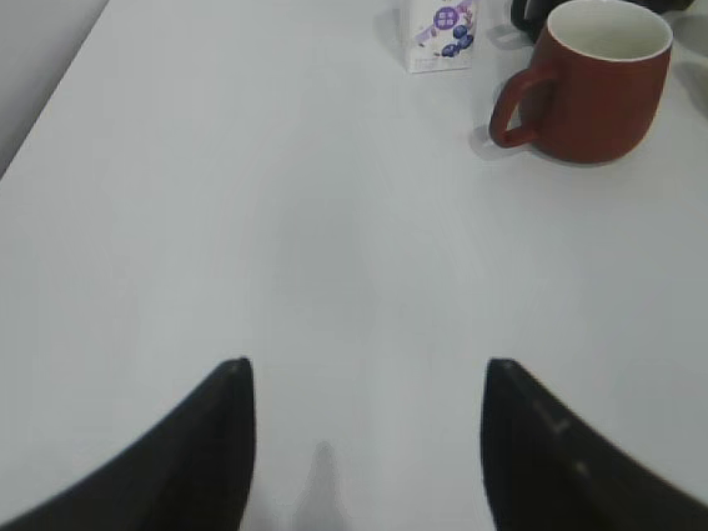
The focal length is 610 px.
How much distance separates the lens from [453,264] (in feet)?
1.221

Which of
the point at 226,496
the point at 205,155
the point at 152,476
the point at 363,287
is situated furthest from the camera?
the point at 205,155

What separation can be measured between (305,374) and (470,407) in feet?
0.283

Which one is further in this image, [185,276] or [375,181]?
[375,181]

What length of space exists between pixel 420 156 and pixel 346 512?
0.250 metres

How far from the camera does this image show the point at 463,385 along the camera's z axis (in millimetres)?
321

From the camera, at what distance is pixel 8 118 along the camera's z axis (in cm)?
48.0

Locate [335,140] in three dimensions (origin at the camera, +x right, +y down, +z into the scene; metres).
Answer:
(-0.014, -0.093, 0.451)

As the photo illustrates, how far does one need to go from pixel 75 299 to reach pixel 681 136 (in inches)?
16.63

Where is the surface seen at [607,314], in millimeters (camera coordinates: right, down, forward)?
(141, 27, 347)

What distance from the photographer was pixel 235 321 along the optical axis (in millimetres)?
349

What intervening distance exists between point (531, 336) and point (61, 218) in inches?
11.96

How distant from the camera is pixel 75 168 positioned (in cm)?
43.6

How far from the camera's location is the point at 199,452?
0.285 ft

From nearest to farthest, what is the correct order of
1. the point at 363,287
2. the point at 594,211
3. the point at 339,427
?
1. the point at 339,427
2. the point at 363,287
3. the point at 594,211

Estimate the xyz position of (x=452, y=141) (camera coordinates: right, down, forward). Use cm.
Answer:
(7.2, -9.1, 44.7)

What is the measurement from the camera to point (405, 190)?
0.415 m

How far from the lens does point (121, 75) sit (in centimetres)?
51.1

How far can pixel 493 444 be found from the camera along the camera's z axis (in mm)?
111

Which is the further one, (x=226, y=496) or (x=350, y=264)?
(x=350, y=264)

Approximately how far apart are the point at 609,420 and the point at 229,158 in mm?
296

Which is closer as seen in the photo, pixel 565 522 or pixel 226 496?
pixel 565 522

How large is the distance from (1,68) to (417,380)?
39.7cm
